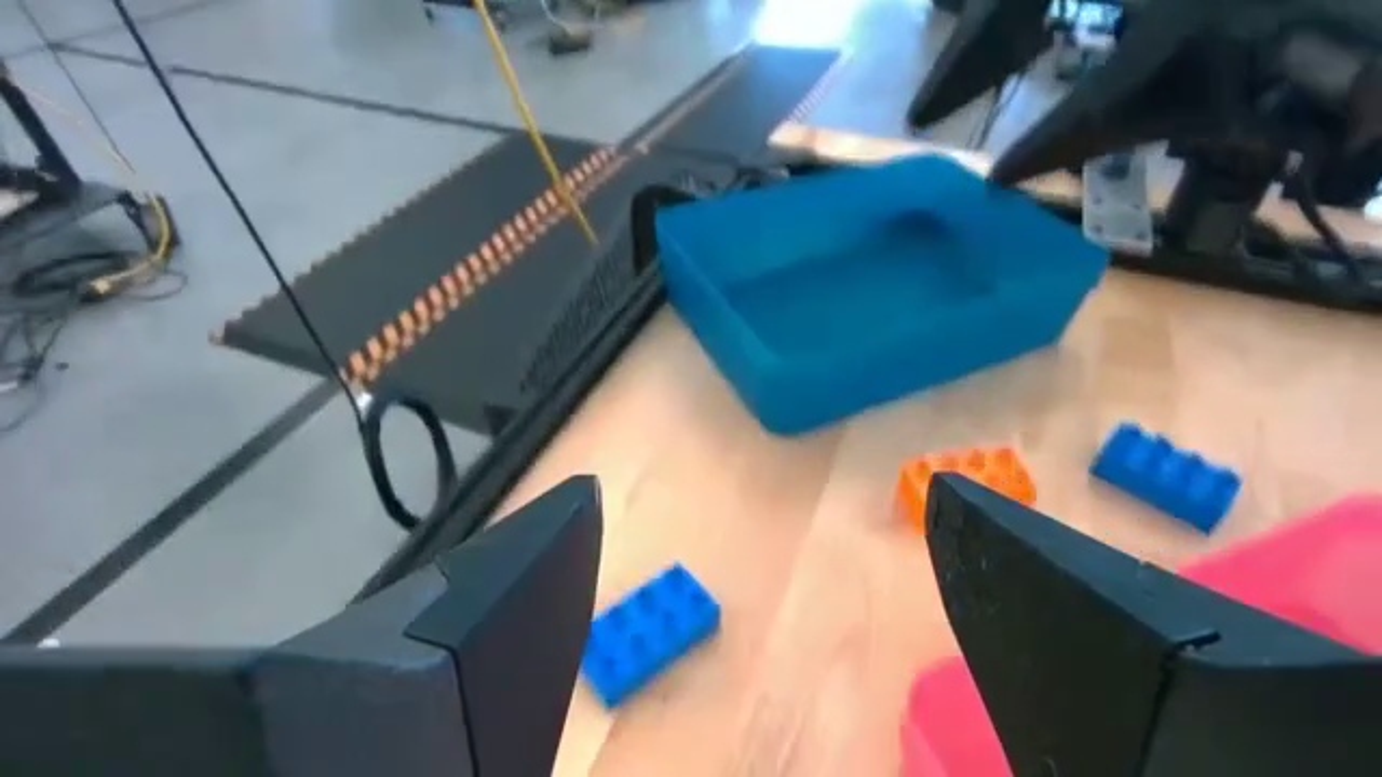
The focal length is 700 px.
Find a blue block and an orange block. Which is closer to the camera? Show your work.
Blue block: pixel (664, 618), depth ≈ 30.9 cm
Orange block: pixel (990, 465), depth ≈ 37.2 cm
Compare the depths: 30.9 < 37.2
Closer: blue block
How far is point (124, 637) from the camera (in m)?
1.243
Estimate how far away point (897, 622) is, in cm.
32.9
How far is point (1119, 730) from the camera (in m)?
0.064
